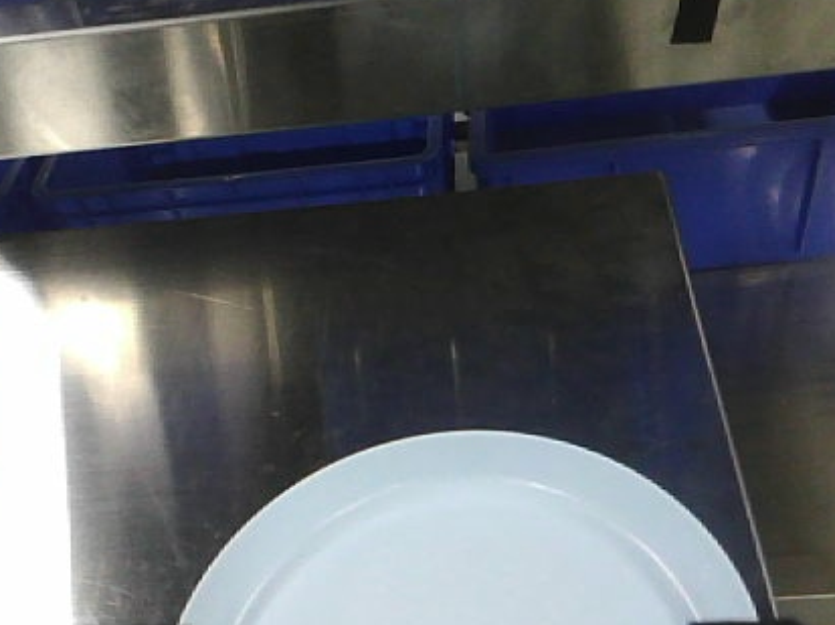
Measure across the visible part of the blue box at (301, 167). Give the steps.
Physical size ≈ 42.3 cm
Endpoints: (35, 194), (452, 153)
Apparent size = sqrt((452 - 35)^2 + (194 - 153)^2) = 419 px
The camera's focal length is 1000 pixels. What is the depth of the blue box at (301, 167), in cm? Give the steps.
Depth = focal length * physical size / apparent size = 1000 * 42.3 / 419 = 101.0 cm
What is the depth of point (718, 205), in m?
1.053
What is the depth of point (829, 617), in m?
0.807
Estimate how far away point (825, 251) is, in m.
1.105
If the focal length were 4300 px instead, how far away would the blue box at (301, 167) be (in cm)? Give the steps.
Depth = focal length * physical size / apparent size = 4300 * 42.3 / 419 = 434.1 cm
